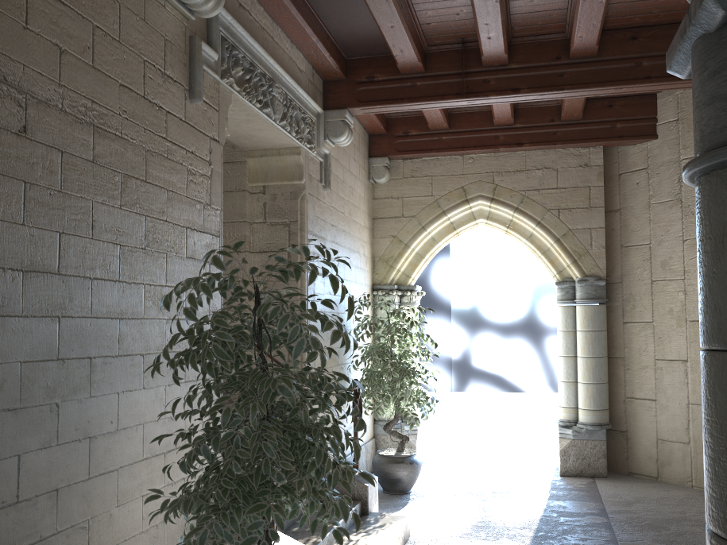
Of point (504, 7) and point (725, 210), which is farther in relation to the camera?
point (504, 7)

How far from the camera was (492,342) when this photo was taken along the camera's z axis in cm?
825

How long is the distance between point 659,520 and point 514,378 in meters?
3.49

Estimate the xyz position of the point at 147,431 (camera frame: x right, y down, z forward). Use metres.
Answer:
(-0.85, 0.63, 2.75)

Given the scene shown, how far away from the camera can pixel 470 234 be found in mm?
8407

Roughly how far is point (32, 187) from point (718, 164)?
6.41 ft

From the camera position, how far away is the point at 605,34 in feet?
15.8

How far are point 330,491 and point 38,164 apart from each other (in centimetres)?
141

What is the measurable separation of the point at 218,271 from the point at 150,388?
0.80 metres

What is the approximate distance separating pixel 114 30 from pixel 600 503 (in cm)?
455

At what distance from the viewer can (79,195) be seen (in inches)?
94.4

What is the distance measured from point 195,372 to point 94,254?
0.88m

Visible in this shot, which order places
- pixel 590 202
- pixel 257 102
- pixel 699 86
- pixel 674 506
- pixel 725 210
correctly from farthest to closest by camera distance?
pixel 590 202, pixel 674 506, pixel 257 102, pixel 699 86, pixel 725 210

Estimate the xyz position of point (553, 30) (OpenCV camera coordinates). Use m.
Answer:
(1.29, -1.64, 4.82)

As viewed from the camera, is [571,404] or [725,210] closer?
[725,210]

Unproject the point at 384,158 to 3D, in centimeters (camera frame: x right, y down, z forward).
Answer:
(19, -107, 663)

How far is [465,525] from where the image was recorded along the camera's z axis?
4.65 metres

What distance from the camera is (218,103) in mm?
3494

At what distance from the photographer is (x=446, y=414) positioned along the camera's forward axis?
12502 millimetres

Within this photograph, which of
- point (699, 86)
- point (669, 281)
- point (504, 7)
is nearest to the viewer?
point (699, 86)

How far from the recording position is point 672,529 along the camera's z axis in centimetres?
450

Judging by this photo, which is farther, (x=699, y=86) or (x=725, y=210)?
(x=699, y=86)

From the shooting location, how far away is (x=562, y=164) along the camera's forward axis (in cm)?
639
